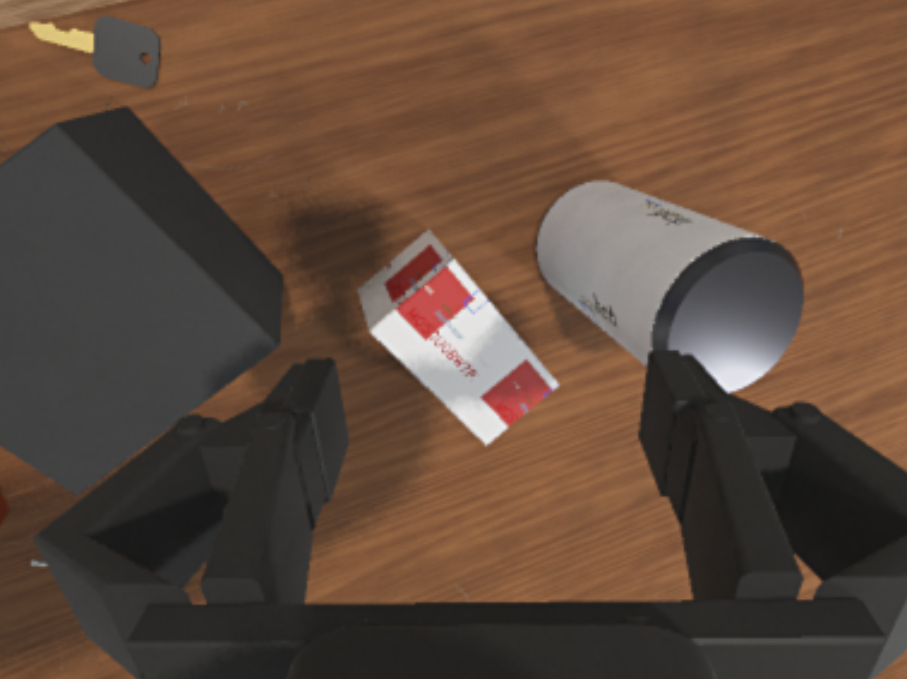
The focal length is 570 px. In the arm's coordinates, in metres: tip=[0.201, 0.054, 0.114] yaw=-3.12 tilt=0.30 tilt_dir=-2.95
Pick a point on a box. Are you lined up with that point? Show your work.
Box: pixel (454, 339)
Going straight down, the gripper lands at: (384, 218)
Error right in the image ~ 0.020 m
Error up in the image ~ -0.045 m
Image right, in the arm's axes = (cos(yaw), sin(yaw)) = (cos(-3.12), sin(-3.12)) = (-1.000, -0.022)
Image up, in the arm's axes = (-sin(yaw), cos(yaw)) = (0.022, -1.000)
Move = error right * image right + error up * image up = 0.020 * (-1.000, -0.022) + (-0.045) * (0.022, -1.000) = (-0.021, 0.045) m
New position = tip + move = (0.201, 0.054) + (-0.021, 0.045) = (0.180, 0.099) m
Length of the move = sqrt((-0.021)**2 + 0.045**2) = 0.050 m
Lined up (within 0.02 m)? 0.050 >= 0.02, so no
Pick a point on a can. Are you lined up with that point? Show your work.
Can: pixel (673, 279)
Going straight down, the gripper lands at: (384, 218)
Error right in the image ~ 0.086 m
Error up in the image ~ -0.003 m
Image right, in the arm's axes = (cos(yaw), sin(yaw)) = (cos(-3.12), sin(-3.12)) = (-1.000, -0.022)
Image up, in the arm's axes = (-sin(yaw), cos(yaw)) = (0.022, -1.000)
Move = error right * image right + error up * image up = 0.086 * (-1.000, -0.022) + (-0.003) * (0.022, -1.000) = (-0.086, 0.001) m
New position = tip + move = (0.201, 0.054) + (-0.086, 0.001) = (0.115, 0.055) m
Length of the move = sqrt((-0.086)**2 + 0.001**2) = 0.086 m
Lined up (within 0.02 m)? 0.086 >= 0.02, so no
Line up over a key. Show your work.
Key: pixel (113, 49)
Going straight down, the gripper lands at: (384, 218)
Error right in the image ~ -0.099 m
Error up in the image ~ 0.079 m
Image right, in the arm's axes = (cos(yaw), sin(yaw)) = (cos(-3.12), sin(-3.12)) = (-1.000, -0.022)
Image up, in the arm's axes = (-sin(yaw), cos(yaw)) = (0.022, -1.000)
Move = error right * image right + error up * image up = -0.099 * (-1.000, -0.022) + 0.079 * (0.022, -1.000) = (0.101, -0.077) m
New position = tip + move = (0.201, 0.054) + (0.101, -0.077) = (0.302, -0.023) m
Length of the move = sqrt(0.101**2 + (-0.077)**2) = 0.127 m
Lined up already (within 0.02 m)? 0.127 >= 0.02, so no
